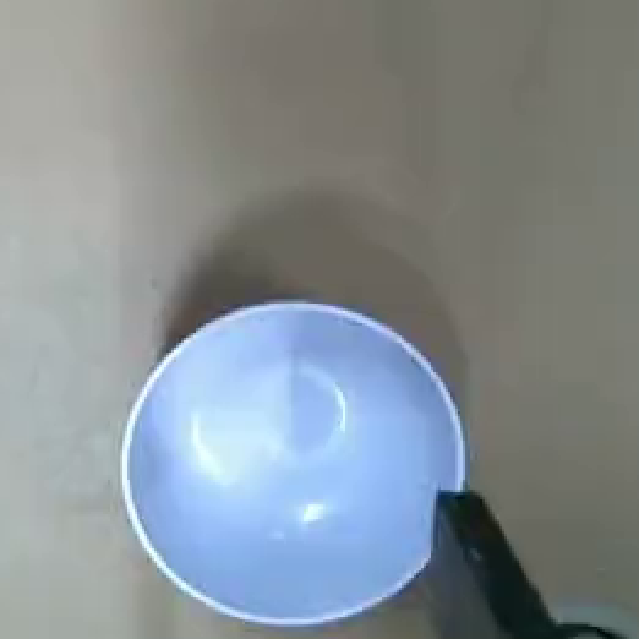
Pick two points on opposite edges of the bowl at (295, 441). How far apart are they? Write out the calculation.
Real size ≈ 13.4 cm
Edge pixels: (218, 607), (363, 316)
Apparent size = √((363 - 218)² + (607 - 316)²) = 325 px
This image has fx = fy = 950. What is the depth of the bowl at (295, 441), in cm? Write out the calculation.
Distance = focal length · real size / apparent size = 950 · 13.4 / 325 = 39.2 cm
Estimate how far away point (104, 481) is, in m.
0.43
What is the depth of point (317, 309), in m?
0.40
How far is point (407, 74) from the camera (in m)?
0.41
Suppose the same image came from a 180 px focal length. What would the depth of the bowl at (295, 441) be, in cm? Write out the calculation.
Distance = focal length · real size / apparent size = 180 · 13.4 / 325 = 7.4 cm
